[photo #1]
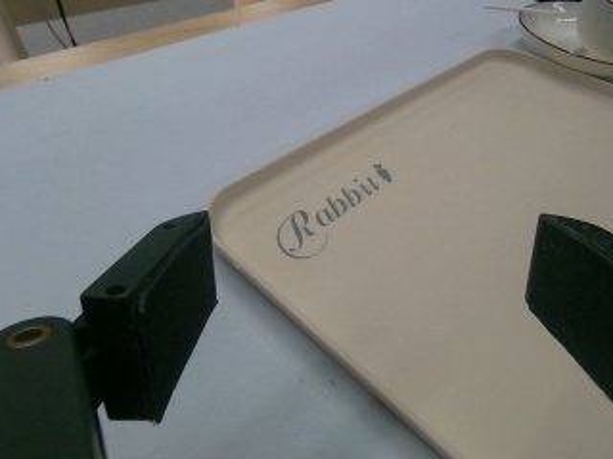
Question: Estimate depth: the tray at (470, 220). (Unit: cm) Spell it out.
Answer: Twenty-five centimetres.

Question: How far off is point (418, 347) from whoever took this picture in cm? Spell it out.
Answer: Nineteen centimetres.

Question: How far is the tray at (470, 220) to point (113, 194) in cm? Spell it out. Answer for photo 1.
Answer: Twenty-two centimetres.

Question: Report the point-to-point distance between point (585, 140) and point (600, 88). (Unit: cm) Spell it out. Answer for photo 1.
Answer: Nine centimetres.

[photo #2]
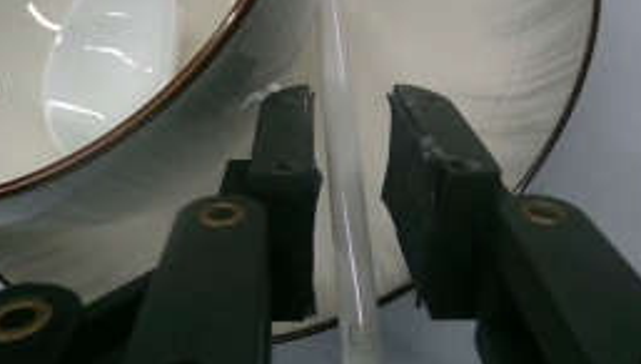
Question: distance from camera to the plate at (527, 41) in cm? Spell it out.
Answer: Thirteen centimetres.

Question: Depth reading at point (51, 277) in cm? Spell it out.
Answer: Fifteen centimetres.

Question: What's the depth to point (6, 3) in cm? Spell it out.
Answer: Fourteen centimetres.

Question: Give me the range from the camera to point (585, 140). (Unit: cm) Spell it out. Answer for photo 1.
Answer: Thirty-two centimetres.

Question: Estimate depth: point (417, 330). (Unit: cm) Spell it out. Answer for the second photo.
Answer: Thirteen centimetres.

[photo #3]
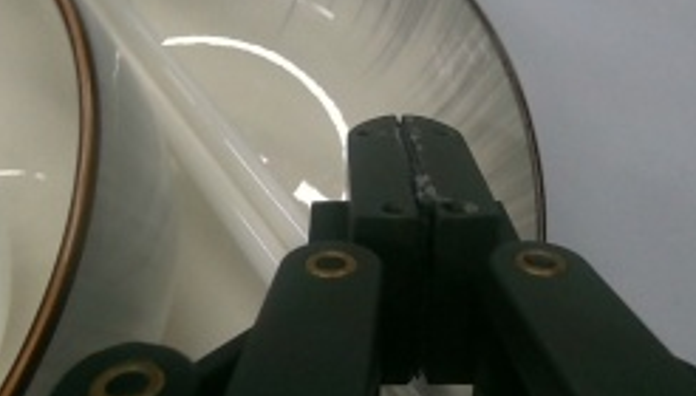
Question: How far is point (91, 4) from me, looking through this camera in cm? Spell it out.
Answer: Sixteen centimetres.

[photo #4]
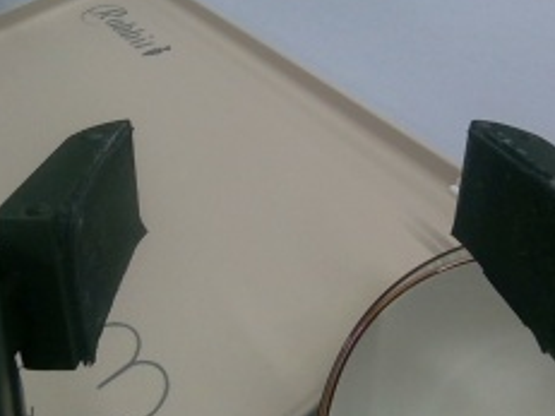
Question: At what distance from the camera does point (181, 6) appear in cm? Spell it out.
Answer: Thirty-nine centimetres.

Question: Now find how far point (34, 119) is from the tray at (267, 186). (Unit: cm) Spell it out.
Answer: Seventeen centimetres.

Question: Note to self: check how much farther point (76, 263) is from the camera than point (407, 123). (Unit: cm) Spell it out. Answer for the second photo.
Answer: Six centimetres.

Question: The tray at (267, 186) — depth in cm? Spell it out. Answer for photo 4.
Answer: Twenty-six centimetres.

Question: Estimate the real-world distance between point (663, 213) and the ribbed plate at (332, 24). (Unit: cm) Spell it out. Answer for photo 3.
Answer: Nine centimetres.

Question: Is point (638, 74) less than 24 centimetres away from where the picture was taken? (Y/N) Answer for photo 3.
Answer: Y.

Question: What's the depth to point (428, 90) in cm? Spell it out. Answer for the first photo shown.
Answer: Thirty-six centimetres.

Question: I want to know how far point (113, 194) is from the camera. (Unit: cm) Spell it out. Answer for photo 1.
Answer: Twenty-seven centimetres.

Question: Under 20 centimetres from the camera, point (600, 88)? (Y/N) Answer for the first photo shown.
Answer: N.

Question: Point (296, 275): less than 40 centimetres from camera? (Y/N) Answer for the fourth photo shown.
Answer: Y.

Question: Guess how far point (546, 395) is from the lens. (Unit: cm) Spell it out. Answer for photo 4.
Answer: Fifteen centimetres.

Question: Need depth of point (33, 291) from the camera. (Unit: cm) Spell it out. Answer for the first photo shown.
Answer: Twenty-one centimetres.

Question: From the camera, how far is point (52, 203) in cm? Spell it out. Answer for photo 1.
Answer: Twenty-six centimetres.

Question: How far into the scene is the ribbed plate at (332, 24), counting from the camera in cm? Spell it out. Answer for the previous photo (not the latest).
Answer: Fifteen centimetres.

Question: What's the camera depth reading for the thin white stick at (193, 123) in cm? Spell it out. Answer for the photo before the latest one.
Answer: Fifteen centimetres.

